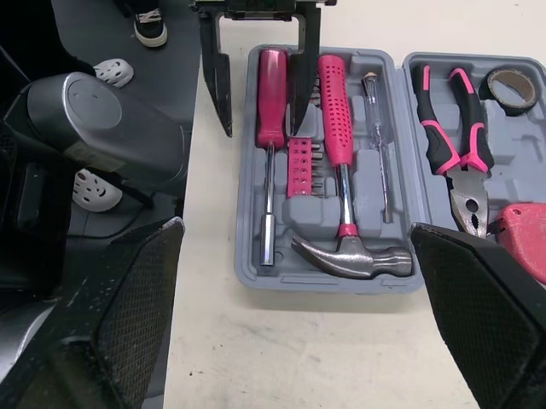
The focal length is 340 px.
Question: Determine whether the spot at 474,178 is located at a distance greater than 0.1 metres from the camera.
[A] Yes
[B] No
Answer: A

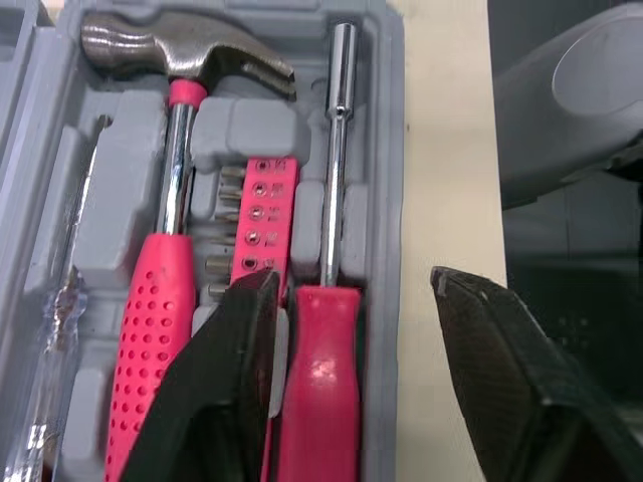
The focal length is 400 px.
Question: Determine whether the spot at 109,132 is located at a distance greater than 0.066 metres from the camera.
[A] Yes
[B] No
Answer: A

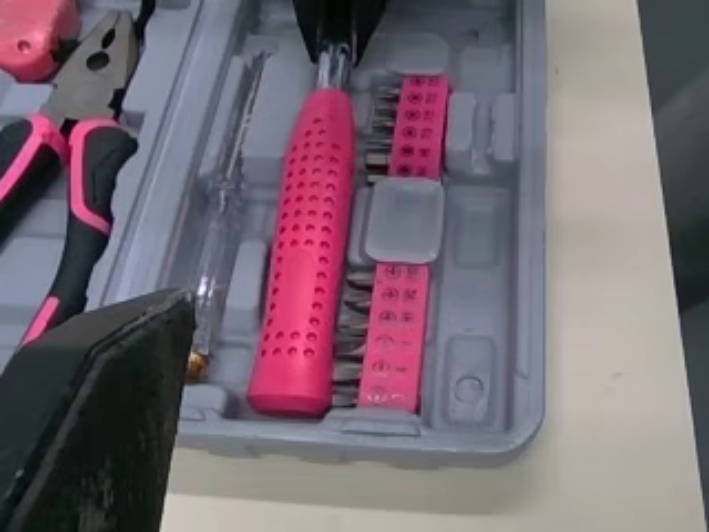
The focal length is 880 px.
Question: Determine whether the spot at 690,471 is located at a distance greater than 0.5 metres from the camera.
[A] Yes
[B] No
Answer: B

